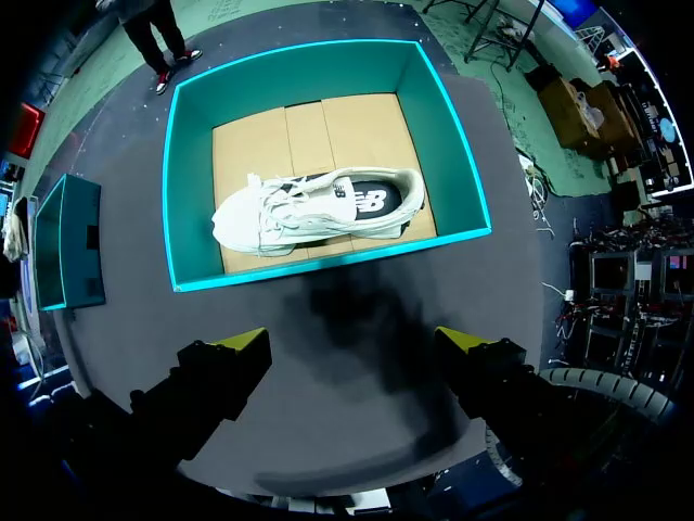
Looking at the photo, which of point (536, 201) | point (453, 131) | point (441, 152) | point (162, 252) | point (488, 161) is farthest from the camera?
point (536, 201)

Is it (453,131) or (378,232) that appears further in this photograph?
(378,232)

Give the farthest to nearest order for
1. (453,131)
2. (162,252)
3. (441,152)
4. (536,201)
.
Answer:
1. (536,201)
2. (162,252)
3. (441,152)
4. (453,131)

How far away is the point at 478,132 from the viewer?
390mm

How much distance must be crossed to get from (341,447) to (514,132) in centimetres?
200.1

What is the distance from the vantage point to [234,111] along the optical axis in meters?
0.31

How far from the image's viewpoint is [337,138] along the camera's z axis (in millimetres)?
352

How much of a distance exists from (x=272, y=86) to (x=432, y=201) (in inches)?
12.69

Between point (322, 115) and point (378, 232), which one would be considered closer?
point (378, 232)

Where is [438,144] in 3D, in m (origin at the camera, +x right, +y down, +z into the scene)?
(0.123, -0.149, 0.287)

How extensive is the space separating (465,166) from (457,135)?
0.04 metres

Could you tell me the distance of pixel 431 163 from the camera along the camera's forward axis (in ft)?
1.07

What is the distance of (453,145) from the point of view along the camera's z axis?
9.96 inches

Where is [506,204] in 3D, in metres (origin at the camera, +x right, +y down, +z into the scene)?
(0.319, -0.093, 0.390)

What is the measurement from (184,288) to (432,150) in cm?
37.3

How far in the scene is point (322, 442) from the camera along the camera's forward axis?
33.9cm

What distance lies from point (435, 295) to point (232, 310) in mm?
341

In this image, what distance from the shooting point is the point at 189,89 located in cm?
21.3

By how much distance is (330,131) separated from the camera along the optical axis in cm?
35.1

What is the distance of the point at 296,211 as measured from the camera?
0.26 metres

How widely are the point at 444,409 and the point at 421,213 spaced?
0.40m

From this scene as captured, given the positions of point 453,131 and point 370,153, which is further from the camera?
point 370,153

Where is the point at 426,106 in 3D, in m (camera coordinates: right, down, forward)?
(0.111, -0.212, 0.281)
